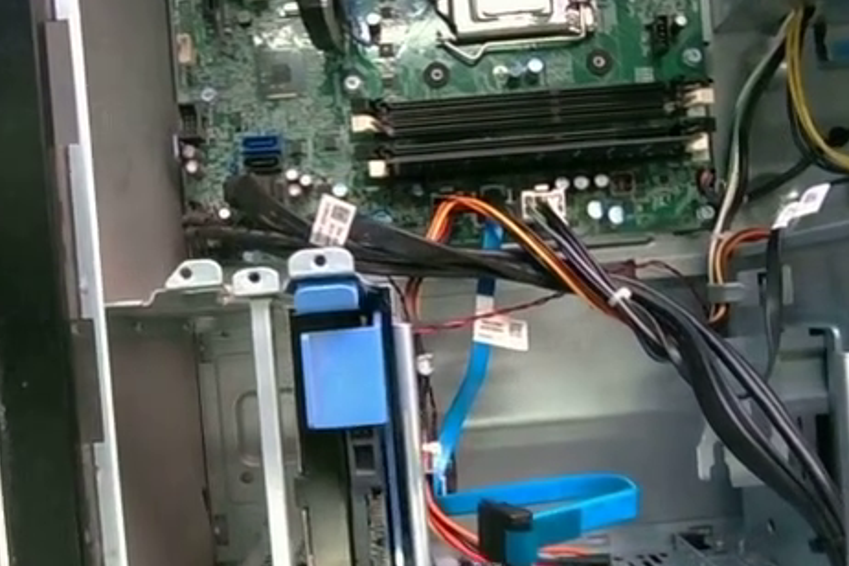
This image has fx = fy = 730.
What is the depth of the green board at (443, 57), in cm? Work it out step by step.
Physical span ≈ 24.1 cm
Edge pixels: (175, 57), (704, 57)
Span in pixels = 704 - 175 = 529 px
Depth = focal length * physical span / span in pixels = 730 * 24.1 / 529 = 33.3 cm
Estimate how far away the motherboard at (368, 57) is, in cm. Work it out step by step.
Physical span ≈ 24.2 cm
Edge pixels: (173, 57), (704, 57)
Span in pixels = 704 - 173 = 531 px
Depth = focal length * physical span / span in pixels = 730 * 24.2 / 531 = 33.3 cm
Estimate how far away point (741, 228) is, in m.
0.339
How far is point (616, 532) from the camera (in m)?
0.355
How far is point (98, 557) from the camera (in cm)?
18.3
